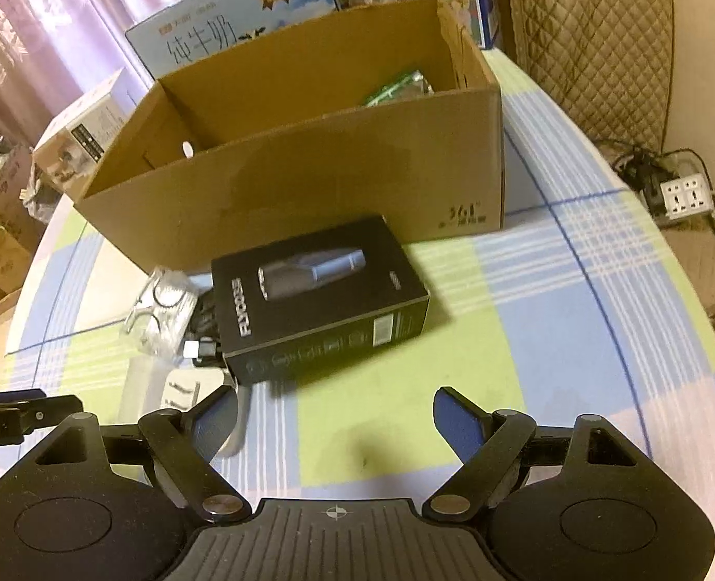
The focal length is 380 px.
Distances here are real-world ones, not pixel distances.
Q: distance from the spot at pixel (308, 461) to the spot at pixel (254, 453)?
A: About 1.6 inches
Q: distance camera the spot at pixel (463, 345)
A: About 9.8 inches
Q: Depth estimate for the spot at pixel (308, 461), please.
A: About 9.1 inches
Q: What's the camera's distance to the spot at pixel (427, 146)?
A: About 8.7 inches
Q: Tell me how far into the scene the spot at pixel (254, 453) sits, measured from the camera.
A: About 9.6 inches
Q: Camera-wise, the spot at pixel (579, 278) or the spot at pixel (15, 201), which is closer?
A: The spot at pixel (579, 278)
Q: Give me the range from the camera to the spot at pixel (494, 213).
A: About 10.7 inches
